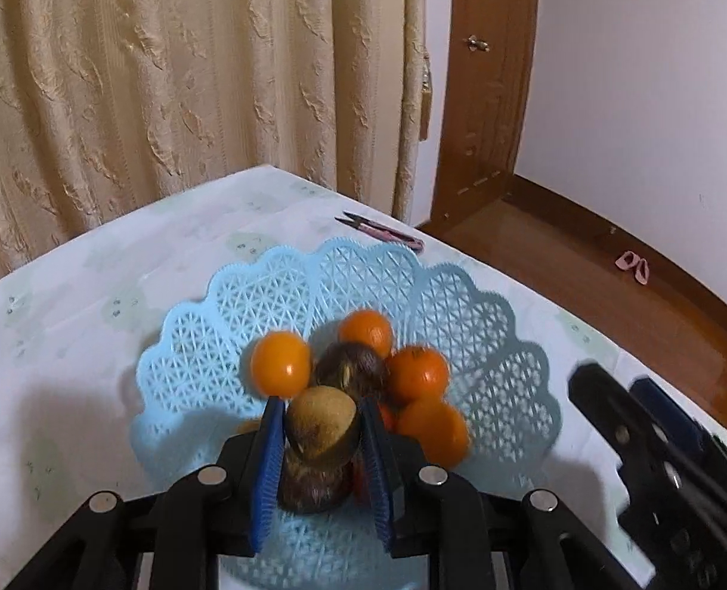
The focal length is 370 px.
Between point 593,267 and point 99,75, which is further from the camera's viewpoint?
point 593,267

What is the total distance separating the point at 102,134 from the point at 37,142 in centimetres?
12.4

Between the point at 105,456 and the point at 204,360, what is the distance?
0.303 feet

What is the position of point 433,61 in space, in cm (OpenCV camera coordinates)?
(26.7, -82.2, 108.9)

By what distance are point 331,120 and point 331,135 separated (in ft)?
0.122

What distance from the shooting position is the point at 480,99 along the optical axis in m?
1.473

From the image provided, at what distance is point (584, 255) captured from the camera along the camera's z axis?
73.28 inches

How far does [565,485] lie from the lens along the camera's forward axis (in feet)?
0.580

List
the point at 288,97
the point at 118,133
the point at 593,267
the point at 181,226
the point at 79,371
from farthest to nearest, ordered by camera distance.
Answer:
the point at 593,267
the point at 288,97
the point at 118,133
the point at 181,226
the point at 79,371

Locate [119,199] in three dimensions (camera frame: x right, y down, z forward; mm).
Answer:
(-453, -188, 565)

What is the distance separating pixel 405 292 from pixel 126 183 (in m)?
0.578

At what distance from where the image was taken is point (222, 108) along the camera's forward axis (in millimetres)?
631

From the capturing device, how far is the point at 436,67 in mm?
1123

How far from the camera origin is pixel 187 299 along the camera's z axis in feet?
0.909

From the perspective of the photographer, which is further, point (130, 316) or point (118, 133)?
point (118, 133)

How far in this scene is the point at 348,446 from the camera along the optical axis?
0.107 metres

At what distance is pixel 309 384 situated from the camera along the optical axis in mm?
204

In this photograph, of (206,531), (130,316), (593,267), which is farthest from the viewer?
(593,267)

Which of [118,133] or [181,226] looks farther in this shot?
[118,133]

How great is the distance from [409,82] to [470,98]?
2.527ft

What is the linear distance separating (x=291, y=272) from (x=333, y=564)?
0.180 meters

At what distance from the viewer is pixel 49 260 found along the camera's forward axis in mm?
284

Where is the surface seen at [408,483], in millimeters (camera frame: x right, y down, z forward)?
(11, 43, 77)
